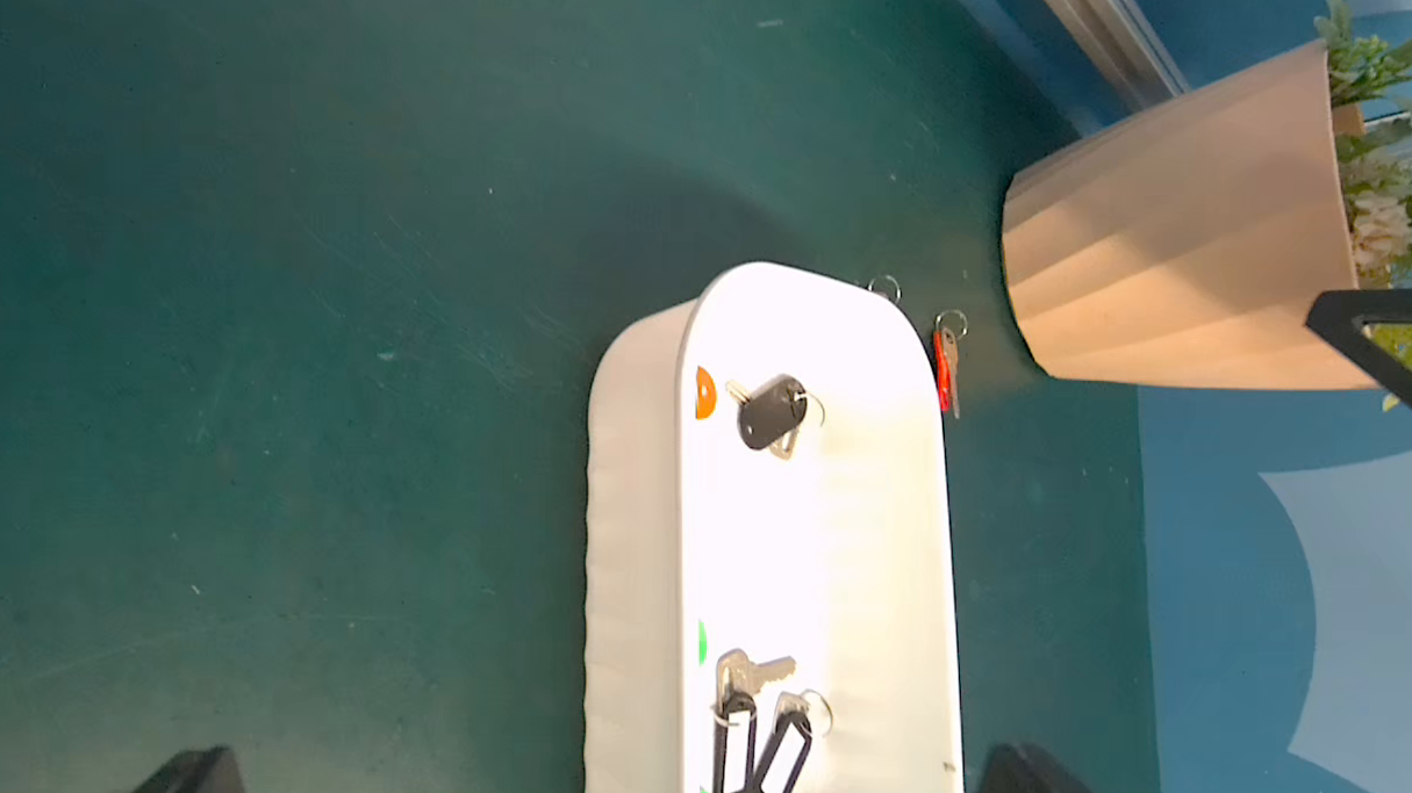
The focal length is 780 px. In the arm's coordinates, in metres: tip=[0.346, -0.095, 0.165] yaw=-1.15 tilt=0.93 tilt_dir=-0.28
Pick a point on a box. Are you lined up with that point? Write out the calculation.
Box: at (874, 531)
Going straight down, the gripper lands at: (238, 587)
Offset right in the image ~ 0.252 m
Offset up in the image ~ 0.001 m
Image right, in the arm's axes = (cos(yaw), sin(yaw)) = (cos(-1.15), sin(-1.15)) = (0.408, -0.913)
Image up, in the arm's axes = (-sin(yaw), cos(yaw)) = (0.913, 0.408)
Move = offset right * image right + offset up * image up = 0.252 * (0.408, -0.913) + 0.001 * (0.913, 0.408) = (0.104, -0.230) m
New position = tip + move = (0.346, -0.095) + (0.104, -0.230) = (0.450, -0.325) m
Distance to move = sqrt(0.104**2 + (-0.230)**2) = 0.252 m
Lined up (within 0.02 m)? 0.252 >= 0.02, so no
